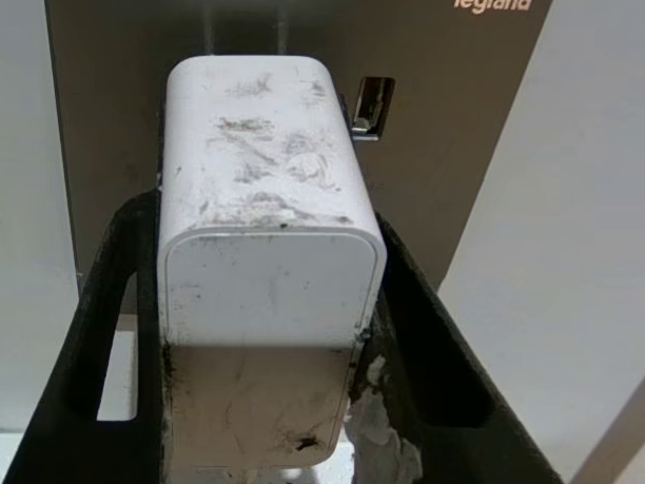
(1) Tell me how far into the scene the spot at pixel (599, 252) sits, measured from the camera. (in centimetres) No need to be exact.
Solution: The estimated depth of the spot at pixel (599, 252) from the camera is 18 centimetres.
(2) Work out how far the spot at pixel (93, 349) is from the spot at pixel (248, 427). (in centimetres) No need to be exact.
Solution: The distance from the spot at pixel (93, 349) to the spot at pixel (248, 427) is 3 centimetres.
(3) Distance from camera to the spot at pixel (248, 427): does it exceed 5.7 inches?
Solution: No.
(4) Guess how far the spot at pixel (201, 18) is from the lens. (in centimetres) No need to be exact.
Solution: From the lens, the spot at pixel (201, 18) is about 12 centimetres away.
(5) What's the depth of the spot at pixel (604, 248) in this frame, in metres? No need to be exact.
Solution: The estimated depth of the spot at pixel (604, 248) from the camera is 0.18 metres.
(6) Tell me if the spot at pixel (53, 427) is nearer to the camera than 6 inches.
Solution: Yes.
